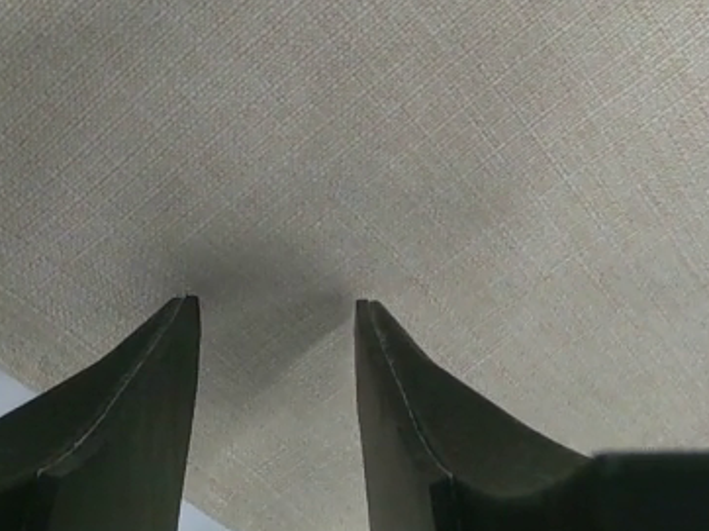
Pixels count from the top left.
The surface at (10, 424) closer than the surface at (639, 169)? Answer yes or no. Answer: yes
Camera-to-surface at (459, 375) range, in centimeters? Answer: 17.6cm
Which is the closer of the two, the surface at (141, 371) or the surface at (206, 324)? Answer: the surface at (141, 371)
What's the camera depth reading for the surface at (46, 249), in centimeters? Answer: 14.6cm
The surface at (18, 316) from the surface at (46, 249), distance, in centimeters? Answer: 1.7cm
